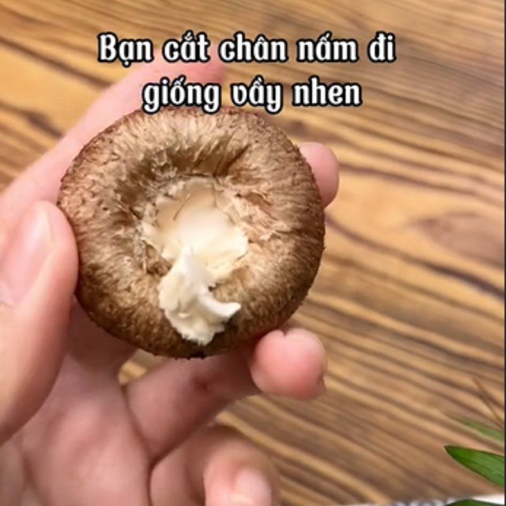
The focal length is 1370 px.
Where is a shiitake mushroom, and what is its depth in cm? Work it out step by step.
Pixel: (192, 229)
Endpoints: (65, 214), (321, 244)
Size in pixels = sqrt((321 - 65)**2 + (244 - 214)**2) = 258 px
True size ~ 5.3 cm
Distance = focal length * true size / size in pixels = 1370 * 5.3 / 258 = 28.1 cm
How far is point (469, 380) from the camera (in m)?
0.407
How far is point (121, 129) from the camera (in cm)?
28.2
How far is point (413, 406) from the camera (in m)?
0.402
